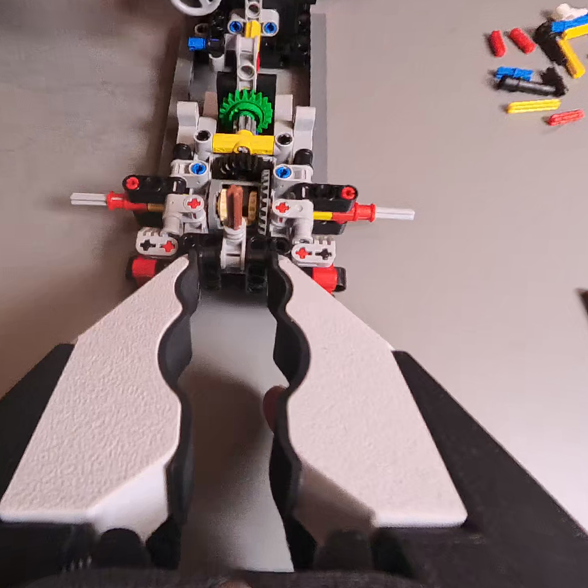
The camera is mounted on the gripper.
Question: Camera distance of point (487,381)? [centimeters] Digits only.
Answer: 17

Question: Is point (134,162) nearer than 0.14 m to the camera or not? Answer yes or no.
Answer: no

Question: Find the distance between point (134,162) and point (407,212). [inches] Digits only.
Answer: 5

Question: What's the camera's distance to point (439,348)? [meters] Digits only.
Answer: 0.18

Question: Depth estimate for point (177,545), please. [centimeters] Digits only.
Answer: 14

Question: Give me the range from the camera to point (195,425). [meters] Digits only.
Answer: 0.15

